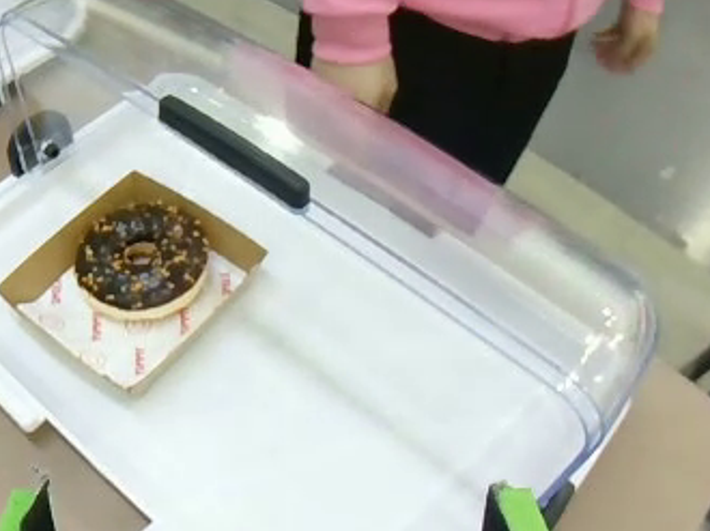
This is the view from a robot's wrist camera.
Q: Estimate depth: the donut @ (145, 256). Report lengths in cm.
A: about 53.6 centimeters
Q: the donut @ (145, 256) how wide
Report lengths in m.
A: about 0.092 meters
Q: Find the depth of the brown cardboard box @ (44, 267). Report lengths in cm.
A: about 53.8 centimeters
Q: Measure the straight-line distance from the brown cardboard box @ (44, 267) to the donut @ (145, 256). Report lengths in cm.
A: about 7.4 centimeters
